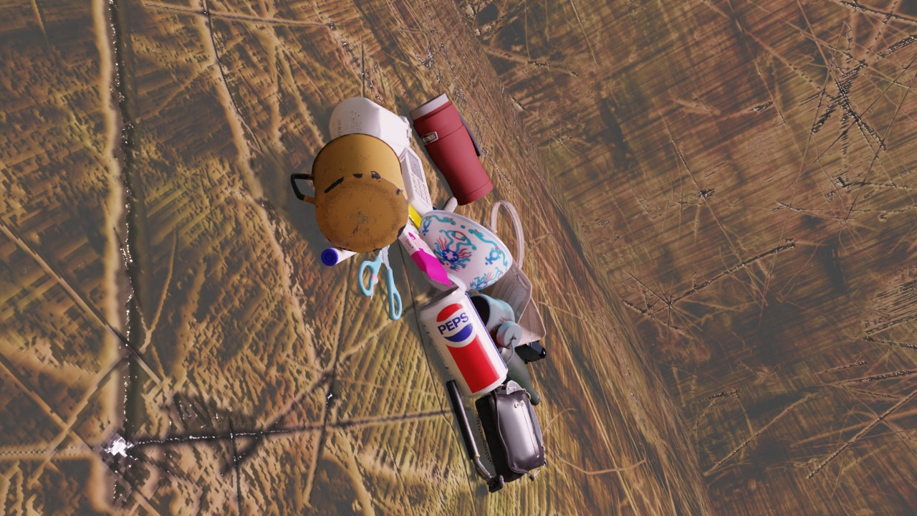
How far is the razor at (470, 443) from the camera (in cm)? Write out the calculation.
Edges: (445, 383), (497, 490)
Real size across the line of sight ≈ 14.6 cm
Size in the image = sqrt((497 - 445)^2 + (490 - 383)^2) = 119 px
Focal length ≈ 660 px
Depth = focal length * real size / size in the image = 660 * 14.6 / 119 = 81.0 cm
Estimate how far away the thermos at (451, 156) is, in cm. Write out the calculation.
Edges: (427, 101), (481, 197)
Real size across the line of sight ≈ 20.9 cm
Size in the image = sqrt((481 - 427)^2 + (197 - 101)^2) = 110 px
Depth = focal length * real size / size in the image = 660 * 20.9 / 110 = 125.4 cm
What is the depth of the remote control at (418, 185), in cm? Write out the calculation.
Edges: (406, 146), (423, 215)
Real size across the line of sight ≈ 11.2 cm
Size in the image = sqrt((423 - 406)^2 + (215 - 146)^2) = 71 px
Depth = focal length * real size / size in the image = 660 * 11.2 / 71 = 104.1 cm
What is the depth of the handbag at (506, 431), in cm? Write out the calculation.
Edges: (499, 386), (525, 474)
Real size across the line of sight ≈ 11.8 cm
Size in the image = sqrt((525 - 499)^2 + (474 - 386)^2) = 92 px
Depth = focal length * real size / size in the image = 660 * 11.8 / 92 = 84.7 cm
